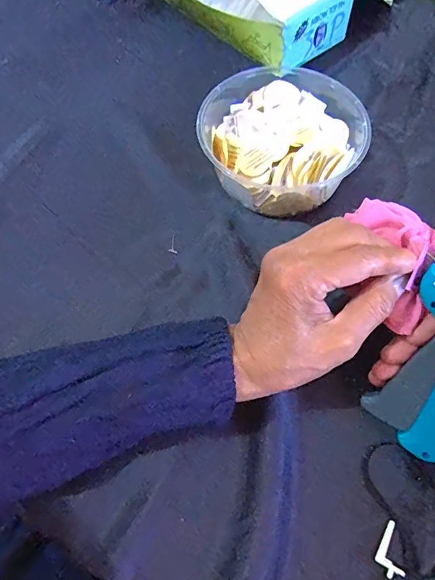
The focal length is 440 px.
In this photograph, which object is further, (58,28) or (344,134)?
(58,28)

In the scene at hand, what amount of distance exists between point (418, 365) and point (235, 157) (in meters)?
0.223

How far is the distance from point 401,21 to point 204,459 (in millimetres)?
538

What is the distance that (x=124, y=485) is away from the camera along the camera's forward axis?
301 mm

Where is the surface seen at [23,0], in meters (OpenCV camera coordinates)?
(-0.245, -0.367, 0.561)

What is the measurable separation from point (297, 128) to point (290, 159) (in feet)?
0.150

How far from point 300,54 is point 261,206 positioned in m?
0.208

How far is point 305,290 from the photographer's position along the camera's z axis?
0.236 metres

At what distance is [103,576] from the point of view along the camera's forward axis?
11.05 inches

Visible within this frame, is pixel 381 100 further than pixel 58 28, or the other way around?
pixel 58 28

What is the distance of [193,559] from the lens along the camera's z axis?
0.903 ft

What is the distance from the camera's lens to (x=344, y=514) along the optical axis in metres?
0.286

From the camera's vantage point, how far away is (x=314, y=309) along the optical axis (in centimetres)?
24.6

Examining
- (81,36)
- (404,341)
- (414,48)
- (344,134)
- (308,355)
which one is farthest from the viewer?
(81,36)

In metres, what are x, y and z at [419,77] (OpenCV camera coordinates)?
(0.225, -0.236, 0.467)

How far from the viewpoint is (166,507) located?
0.293 meters

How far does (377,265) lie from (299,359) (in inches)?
2.70

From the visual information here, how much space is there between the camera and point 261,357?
0.256m

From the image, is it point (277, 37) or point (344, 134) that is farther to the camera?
point (277, 37)

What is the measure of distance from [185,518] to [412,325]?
0.191 metres

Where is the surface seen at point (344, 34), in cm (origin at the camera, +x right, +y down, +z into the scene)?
(14.8, -29.6, 48.9)

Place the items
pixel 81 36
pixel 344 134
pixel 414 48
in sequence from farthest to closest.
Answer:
pixel 81 36 → pixel 414 48 → pixel 344 134

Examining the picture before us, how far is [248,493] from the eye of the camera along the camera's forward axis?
0.287m
